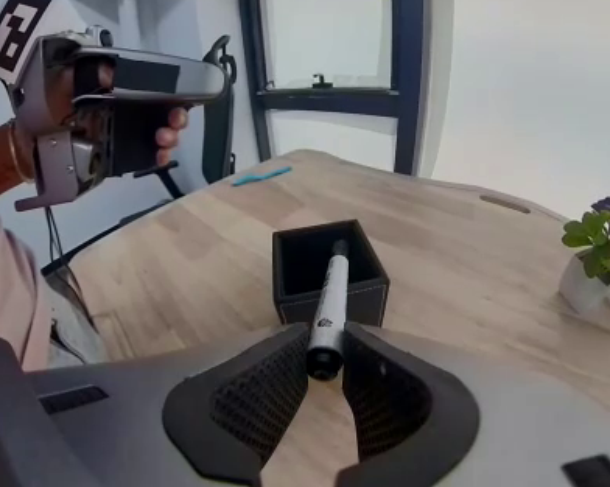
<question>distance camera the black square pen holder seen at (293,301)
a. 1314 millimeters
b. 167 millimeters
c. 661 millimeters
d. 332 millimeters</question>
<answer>b</answer>
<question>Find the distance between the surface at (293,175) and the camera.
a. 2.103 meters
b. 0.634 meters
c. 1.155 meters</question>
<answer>b</answer>
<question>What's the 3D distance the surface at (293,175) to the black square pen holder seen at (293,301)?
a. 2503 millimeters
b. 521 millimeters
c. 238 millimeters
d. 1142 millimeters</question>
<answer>b</answer>
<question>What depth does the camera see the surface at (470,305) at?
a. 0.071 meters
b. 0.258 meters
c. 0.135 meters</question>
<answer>b</answer>
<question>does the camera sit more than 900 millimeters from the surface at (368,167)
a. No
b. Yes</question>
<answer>a</answer>
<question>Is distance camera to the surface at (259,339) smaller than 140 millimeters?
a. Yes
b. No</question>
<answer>a</answer>
